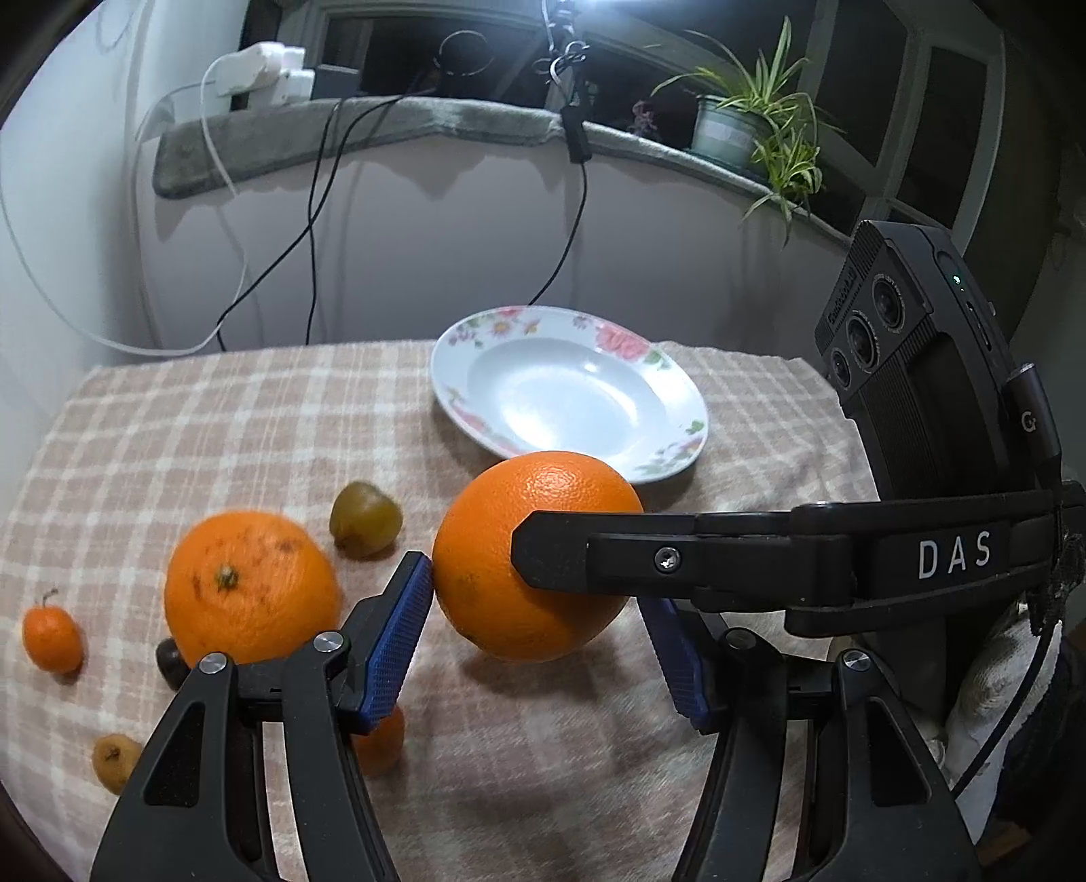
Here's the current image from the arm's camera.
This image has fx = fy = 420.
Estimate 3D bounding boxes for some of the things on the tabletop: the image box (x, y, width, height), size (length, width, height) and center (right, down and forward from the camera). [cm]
small brown fruit: [329, 482, 73, 78]; [3.1, 2.4, 2.4]; [-7.8, 3.7, 17.0] cm

